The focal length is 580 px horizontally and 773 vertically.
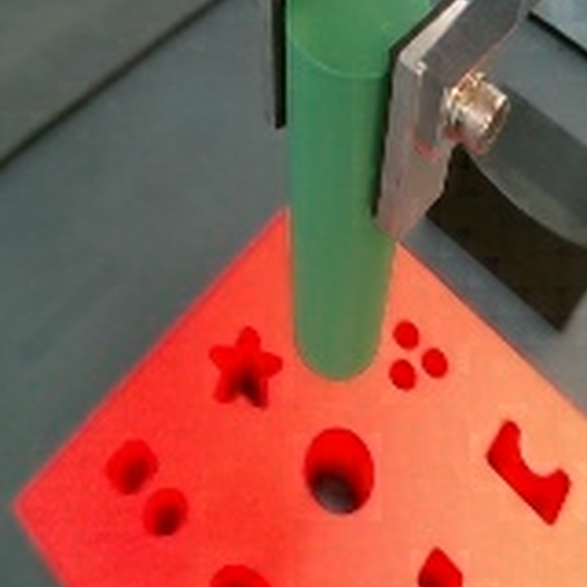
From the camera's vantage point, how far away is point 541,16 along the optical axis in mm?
538

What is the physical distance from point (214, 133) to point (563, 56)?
335 mm

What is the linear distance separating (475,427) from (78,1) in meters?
0.38

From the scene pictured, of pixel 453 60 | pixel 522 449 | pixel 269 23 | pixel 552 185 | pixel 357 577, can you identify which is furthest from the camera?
pixel 552 185

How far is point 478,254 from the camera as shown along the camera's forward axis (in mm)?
413

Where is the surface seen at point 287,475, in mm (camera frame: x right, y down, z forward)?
(-2, 68, 291)

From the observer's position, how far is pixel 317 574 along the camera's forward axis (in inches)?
10.71

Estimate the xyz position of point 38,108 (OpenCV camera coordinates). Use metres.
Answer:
(-0.192, -0.105, 0.434)

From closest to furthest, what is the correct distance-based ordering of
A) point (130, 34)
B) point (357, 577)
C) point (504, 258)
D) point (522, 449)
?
point (357, 577)
point (522, 449)
point (504, 258)
point (130, 34)

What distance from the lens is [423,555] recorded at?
0.912ft

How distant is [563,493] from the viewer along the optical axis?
0.988ft

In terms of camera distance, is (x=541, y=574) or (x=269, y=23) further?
(x=541, y=574)

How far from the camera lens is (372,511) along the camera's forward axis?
28.5cm

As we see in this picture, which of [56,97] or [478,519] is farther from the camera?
[56,97]

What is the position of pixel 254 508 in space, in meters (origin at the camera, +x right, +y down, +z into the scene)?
(-0.018, 0.078, 0.283)

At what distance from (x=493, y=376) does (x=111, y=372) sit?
22.9 centimetres

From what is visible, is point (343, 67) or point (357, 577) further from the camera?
point (357, 577)

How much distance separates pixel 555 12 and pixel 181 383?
17.69 inches

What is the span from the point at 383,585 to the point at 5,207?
0.32 metres

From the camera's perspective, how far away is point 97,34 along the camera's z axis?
45.7 centimetres

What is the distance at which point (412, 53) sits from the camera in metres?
0.11

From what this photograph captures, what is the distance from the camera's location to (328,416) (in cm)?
30.5

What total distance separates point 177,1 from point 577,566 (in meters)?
0.44
